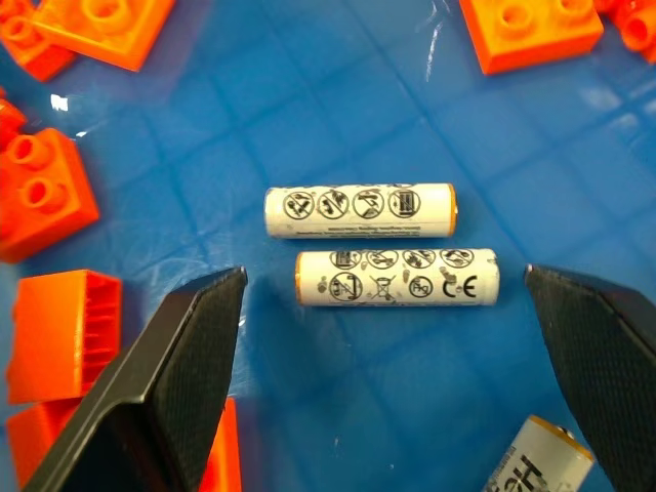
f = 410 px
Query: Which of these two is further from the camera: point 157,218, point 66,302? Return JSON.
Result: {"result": "point 157,218"}
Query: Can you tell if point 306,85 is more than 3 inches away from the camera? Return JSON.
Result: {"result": true}
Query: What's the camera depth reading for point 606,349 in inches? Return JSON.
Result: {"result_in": 3}
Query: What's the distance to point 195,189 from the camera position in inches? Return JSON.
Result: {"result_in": 5}
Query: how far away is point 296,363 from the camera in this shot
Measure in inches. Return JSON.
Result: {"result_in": 4}
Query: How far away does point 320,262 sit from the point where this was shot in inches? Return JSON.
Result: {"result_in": 4}
